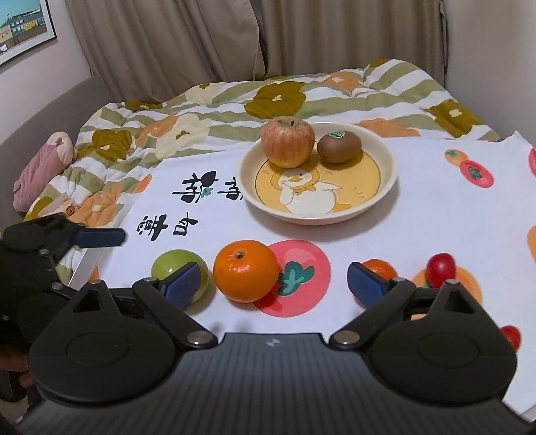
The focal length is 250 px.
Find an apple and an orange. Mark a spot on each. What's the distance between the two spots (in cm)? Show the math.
Apple: at (287, 138), depth ~ 29.2 cm
Orange: at (246, 271), depth ~ 20.0 cm
Difference in the image plane ~ 14.1 cm
Depth difference = 29.2 - 20.0 = 9.2 cm
Straight-line distance = sqrt(difference in the image plane**2 + depth difference**2) = sqrt(14.1**2 + 9.2**2) = 16.8 cm
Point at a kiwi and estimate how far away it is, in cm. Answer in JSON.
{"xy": [337, 147], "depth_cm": 30.1}
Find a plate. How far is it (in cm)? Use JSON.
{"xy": [313, 194], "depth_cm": 29.5}
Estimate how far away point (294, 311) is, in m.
0.205
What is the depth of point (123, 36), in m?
1.041
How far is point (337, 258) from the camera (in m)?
0.235
